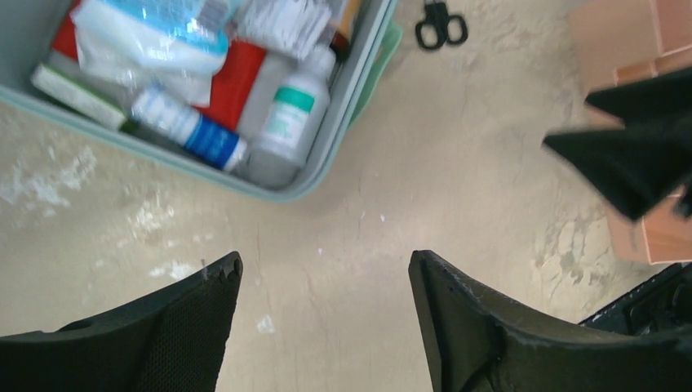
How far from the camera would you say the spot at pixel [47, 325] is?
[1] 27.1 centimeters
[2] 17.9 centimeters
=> [1]
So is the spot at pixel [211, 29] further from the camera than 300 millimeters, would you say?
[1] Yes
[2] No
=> [2]
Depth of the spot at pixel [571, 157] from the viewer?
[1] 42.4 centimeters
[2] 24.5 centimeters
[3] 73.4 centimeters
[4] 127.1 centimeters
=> [2]
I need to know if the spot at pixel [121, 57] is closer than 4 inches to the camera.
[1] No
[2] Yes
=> [1]
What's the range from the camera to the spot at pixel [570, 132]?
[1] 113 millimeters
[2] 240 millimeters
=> [2]
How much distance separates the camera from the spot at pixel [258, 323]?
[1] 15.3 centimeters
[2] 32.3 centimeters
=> [2]
